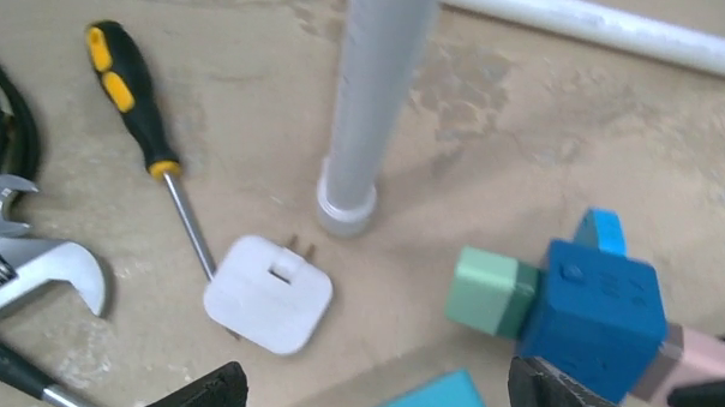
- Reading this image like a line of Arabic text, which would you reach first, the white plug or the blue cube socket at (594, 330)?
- The blue cube socket.
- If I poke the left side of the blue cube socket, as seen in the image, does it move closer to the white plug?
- No.
